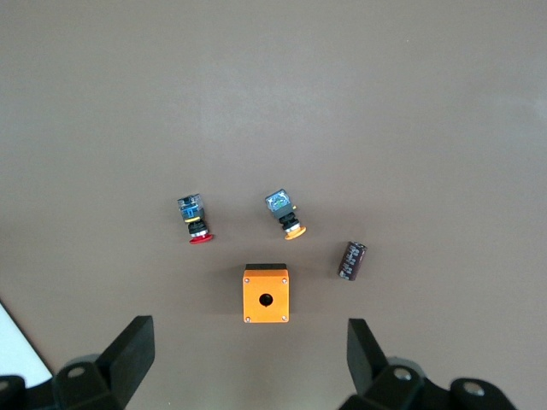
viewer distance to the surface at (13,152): 53.5 centimeters
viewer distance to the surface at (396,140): 54.6 centimeters
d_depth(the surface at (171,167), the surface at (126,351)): 42.3 centimeters
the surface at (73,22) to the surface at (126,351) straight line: 57.0 centimeters
